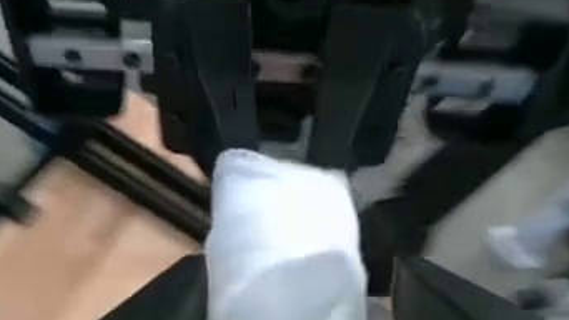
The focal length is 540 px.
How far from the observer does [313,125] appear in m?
0.148

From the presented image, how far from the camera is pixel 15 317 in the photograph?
1.395 feet

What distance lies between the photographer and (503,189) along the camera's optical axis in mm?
3407

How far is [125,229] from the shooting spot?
56.2 cm

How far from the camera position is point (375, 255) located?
1.909 feet

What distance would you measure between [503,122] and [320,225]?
12.3 cm

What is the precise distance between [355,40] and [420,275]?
0.301 feet

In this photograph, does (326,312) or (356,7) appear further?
(356,7)

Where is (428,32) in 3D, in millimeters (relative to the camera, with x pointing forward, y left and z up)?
(185, -47, 42)

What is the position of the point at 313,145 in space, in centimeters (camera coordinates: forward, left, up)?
(14.4, -0.7, 0.4)

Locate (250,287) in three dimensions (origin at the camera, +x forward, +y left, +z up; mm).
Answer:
(103, 7, -24)

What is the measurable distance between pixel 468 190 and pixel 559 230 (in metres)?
2.583

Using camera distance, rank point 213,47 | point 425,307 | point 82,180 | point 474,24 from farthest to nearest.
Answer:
point 82,180 > point 474,24 > point 213,47 > point 425,307

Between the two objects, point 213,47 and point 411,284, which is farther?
point 213,47

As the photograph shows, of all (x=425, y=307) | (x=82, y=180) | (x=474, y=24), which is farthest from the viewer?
(x=82, y=180)

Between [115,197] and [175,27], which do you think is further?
[115,197]

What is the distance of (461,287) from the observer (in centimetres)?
8.9

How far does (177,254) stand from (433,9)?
0.454 meters

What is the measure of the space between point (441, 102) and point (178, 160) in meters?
0.501

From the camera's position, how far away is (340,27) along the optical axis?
0.548ft

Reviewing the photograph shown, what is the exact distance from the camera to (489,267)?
8.623ft

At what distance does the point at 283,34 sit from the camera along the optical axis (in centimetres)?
18.0
